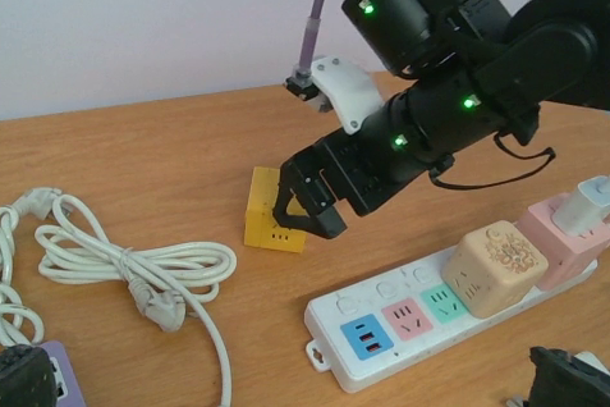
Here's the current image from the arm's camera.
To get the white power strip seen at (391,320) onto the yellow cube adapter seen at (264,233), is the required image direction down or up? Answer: up
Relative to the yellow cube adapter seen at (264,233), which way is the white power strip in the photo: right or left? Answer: right
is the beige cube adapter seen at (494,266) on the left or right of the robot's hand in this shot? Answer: right
